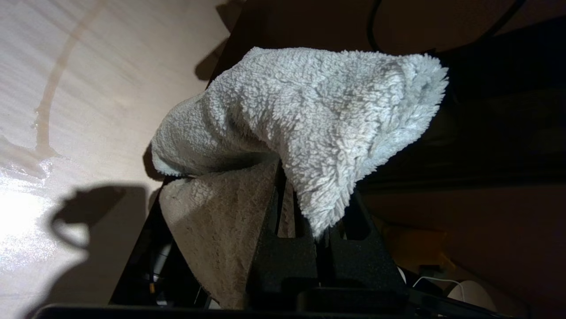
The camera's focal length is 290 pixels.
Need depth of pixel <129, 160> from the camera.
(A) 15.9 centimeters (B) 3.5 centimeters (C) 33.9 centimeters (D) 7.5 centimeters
(C) 33.9 centimeters
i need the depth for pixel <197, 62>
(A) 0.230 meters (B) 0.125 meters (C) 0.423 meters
(C) 0.423 meters
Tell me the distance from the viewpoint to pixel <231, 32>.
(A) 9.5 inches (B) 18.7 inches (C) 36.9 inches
(B) 18.7 inches
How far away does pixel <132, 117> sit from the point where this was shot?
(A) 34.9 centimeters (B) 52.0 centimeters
(A) 34.9 centimeters
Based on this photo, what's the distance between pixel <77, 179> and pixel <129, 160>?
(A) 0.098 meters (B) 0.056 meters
(B) 0.056 meters
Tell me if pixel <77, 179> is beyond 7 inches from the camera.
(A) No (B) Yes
(B) Yes
